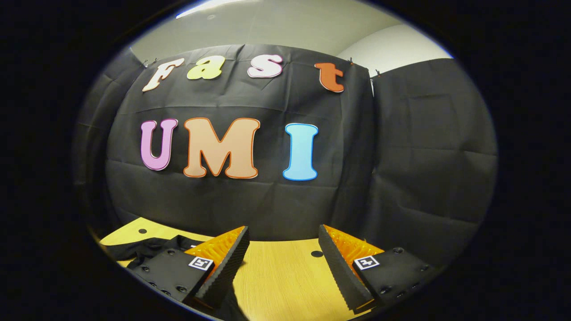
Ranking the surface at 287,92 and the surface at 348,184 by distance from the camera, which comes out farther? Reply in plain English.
The surface at 348,184, it's more distant.
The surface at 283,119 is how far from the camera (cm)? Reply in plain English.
It's about 63.5 cm away.
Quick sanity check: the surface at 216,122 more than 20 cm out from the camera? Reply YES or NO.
YES
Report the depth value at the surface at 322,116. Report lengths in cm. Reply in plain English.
68.1 cm, roughly.
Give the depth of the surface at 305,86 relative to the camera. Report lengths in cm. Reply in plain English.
Looks like 64.2 cm.
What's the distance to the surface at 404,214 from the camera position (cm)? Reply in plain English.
Around 56.3 cm.
